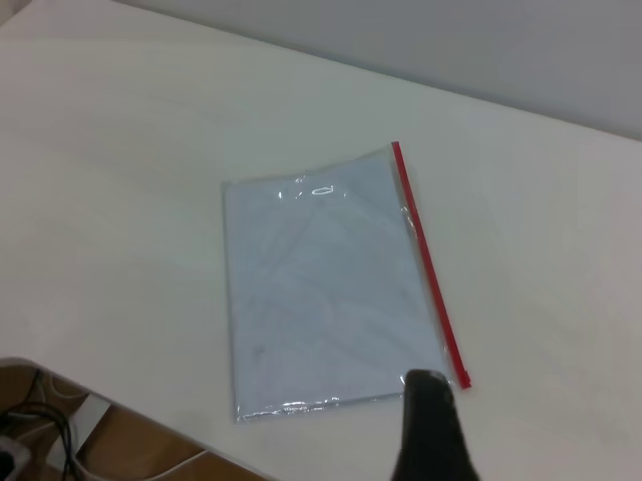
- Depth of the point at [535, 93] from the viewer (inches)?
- I'd estimate 31.8 inches.
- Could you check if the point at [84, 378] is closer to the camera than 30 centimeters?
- no
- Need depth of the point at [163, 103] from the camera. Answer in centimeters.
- 87.5 centimeters.
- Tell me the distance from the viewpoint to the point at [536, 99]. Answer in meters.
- 0.815 meters from the camera.
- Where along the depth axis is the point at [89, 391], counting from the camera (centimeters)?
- Somewhere near 63.0 centimeters.
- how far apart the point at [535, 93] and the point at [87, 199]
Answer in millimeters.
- ~595 millimeters
